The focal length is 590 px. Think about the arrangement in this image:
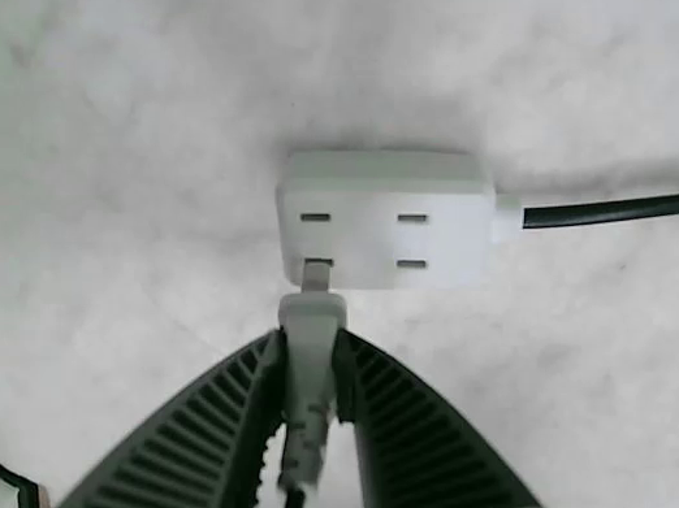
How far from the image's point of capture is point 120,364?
196 millimetres

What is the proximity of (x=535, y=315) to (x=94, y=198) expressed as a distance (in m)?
0.124

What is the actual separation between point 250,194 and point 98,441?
12.7 centimetres

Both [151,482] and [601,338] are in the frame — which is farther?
[601,338]

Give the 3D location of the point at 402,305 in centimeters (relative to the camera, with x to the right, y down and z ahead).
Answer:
(1.8, 1.5, 16.6)

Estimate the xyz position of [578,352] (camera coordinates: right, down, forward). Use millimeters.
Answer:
(65, 27, 165)

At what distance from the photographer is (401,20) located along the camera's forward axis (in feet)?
0.412

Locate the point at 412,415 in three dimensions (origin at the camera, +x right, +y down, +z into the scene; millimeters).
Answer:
(12, 27, 102)

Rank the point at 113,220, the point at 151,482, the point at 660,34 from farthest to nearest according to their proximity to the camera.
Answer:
the point at 113,220 → the point at 660,34 → the point at 151,482

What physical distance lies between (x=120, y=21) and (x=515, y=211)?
100mm

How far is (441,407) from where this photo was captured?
0.337ft

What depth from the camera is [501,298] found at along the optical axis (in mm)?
160

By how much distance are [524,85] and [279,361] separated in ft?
0.260

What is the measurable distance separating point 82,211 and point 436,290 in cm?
10.1

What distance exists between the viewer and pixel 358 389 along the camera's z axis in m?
0.110

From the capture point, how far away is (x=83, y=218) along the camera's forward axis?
0.166 meters

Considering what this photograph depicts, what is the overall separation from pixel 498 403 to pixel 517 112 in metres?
0.091

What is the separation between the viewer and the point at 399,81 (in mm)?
133

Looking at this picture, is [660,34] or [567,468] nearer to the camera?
[660,34]

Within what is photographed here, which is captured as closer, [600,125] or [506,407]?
[600,125]

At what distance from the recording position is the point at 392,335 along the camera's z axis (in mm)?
173

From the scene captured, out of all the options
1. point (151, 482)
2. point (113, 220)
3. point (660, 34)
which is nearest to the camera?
point (151, 482)

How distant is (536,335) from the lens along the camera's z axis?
0.540 feet
